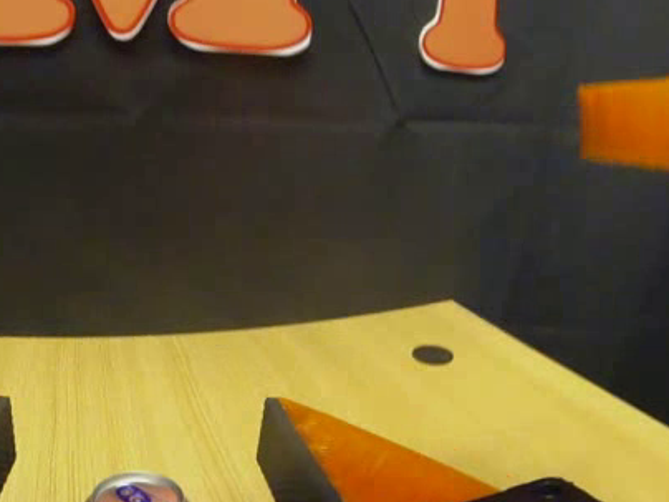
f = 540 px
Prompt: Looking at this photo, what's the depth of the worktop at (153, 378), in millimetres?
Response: 570mm.

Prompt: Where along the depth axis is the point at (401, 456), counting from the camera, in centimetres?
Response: 12.0cm.

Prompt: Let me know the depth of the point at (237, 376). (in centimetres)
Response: 60.6cm.

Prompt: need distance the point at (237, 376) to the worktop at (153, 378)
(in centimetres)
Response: 9.7cm.

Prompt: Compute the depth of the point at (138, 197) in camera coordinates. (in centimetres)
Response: 55.6cm.

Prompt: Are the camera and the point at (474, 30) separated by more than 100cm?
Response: No.

